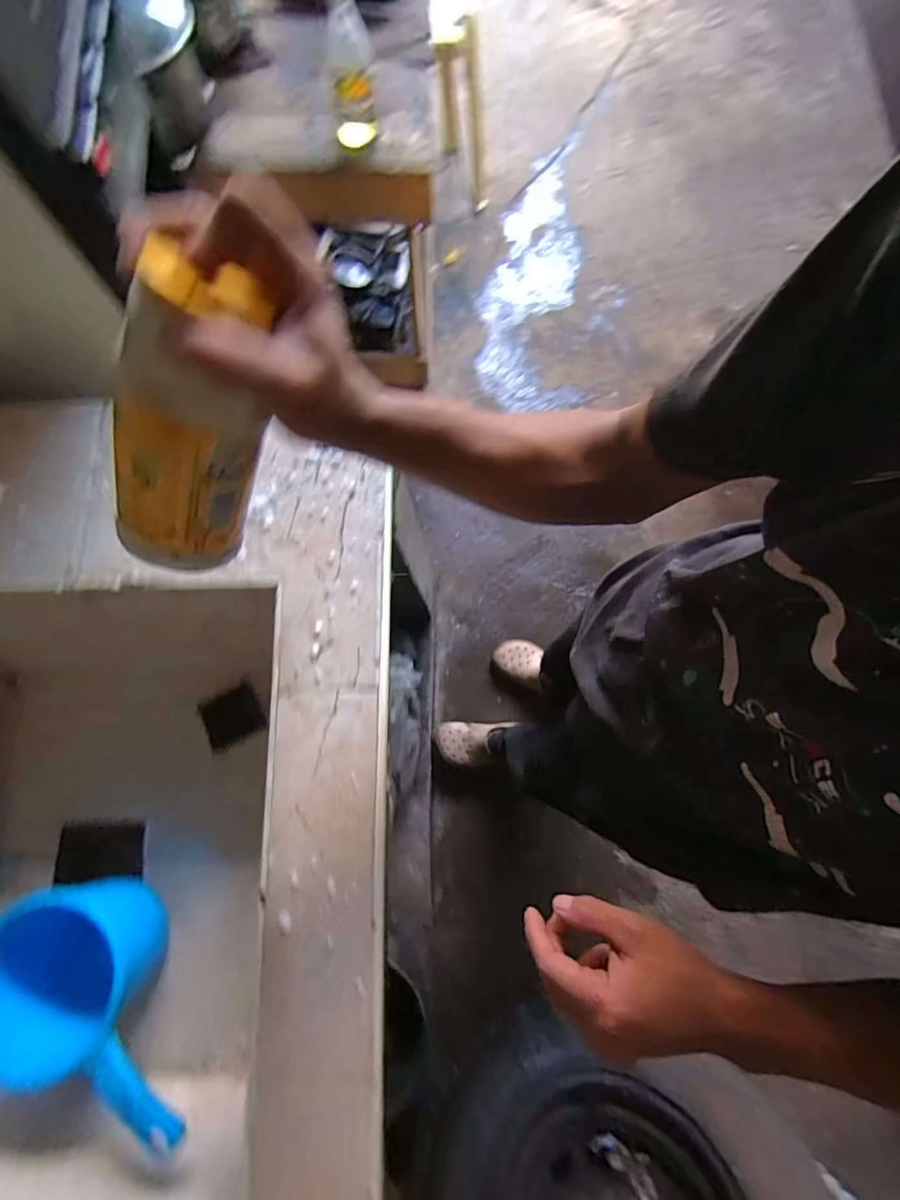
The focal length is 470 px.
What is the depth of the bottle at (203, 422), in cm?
23.0
